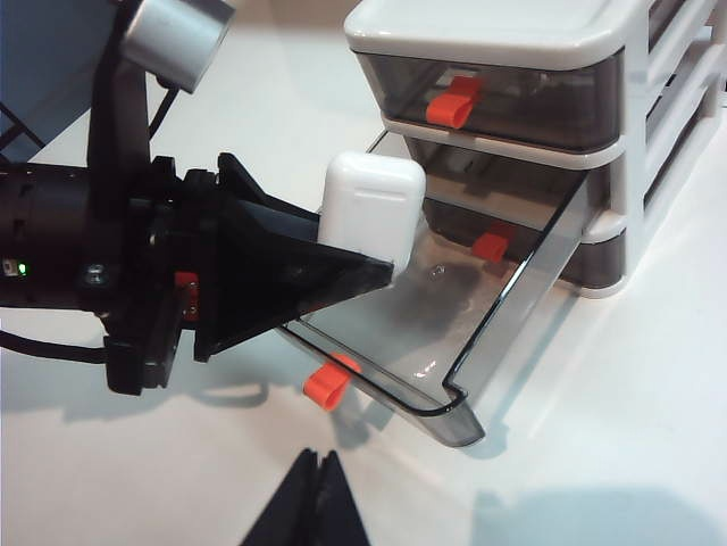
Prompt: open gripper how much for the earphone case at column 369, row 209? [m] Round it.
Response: roughly 0.04 meters

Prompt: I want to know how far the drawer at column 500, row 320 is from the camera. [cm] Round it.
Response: roughly 20 centimeters

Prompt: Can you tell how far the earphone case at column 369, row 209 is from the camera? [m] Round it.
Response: roughly 0.21 meters

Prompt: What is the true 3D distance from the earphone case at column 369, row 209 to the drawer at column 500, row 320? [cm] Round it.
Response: roughly 7 centimeters

